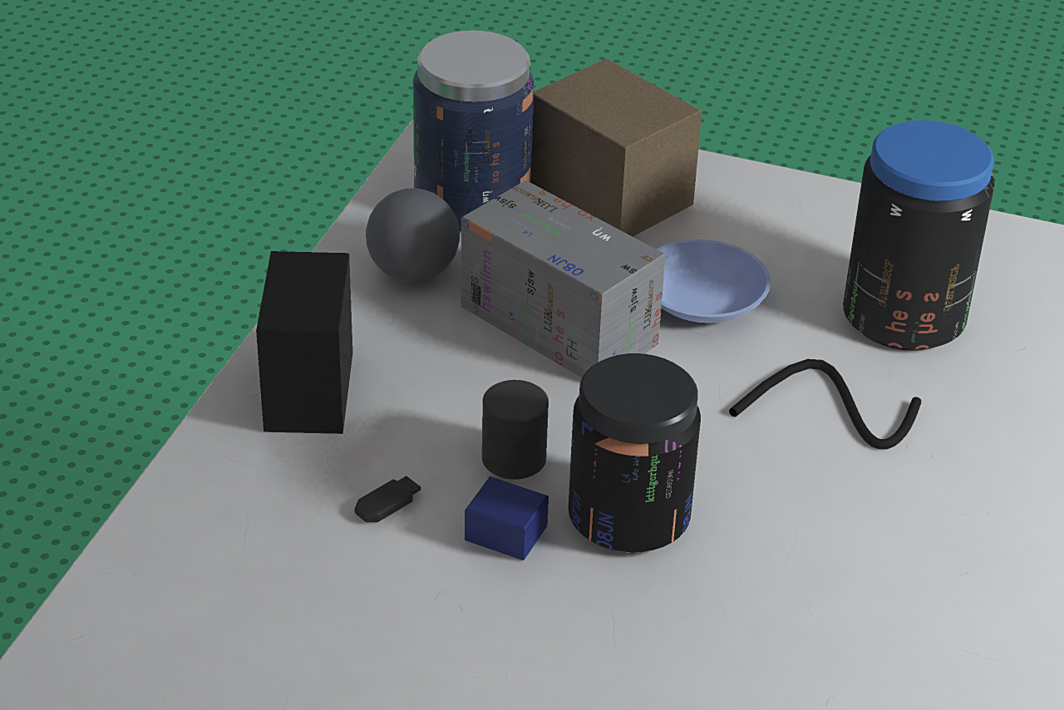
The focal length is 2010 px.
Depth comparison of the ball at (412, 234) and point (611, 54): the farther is point (611, 54).
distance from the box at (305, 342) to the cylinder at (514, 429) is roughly 0.5 feet
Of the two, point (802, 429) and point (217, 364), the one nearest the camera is point (802, 429).
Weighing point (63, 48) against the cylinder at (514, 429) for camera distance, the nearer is the cylinder at (514, 429).
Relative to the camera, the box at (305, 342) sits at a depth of 4.1 feet.
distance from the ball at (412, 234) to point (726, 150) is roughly 6.1 feet
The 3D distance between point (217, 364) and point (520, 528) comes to 5.2 feet.
